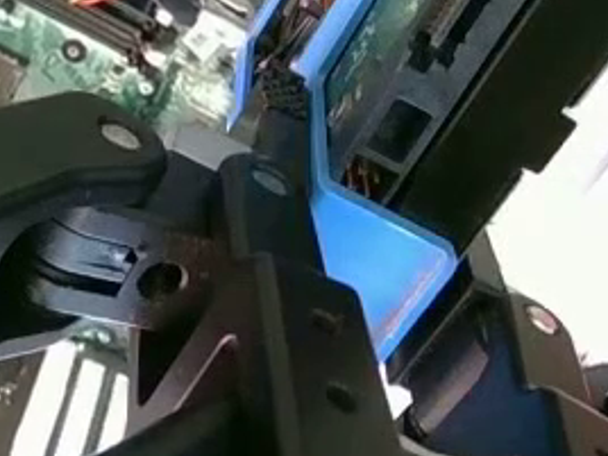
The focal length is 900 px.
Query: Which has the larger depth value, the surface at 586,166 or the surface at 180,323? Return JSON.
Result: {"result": "surface at 586,166"}
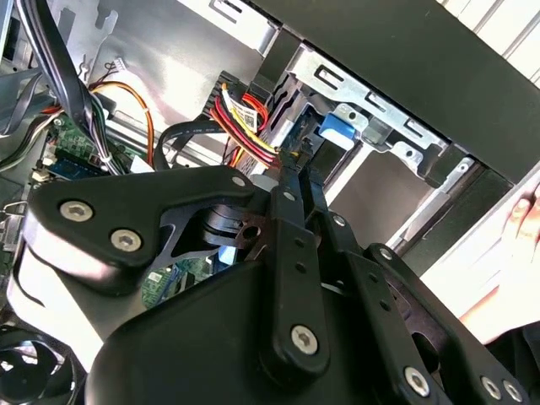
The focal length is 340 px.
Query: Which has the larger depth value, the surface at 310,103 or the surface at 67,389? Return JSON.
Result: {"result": "surface at 67,389"}
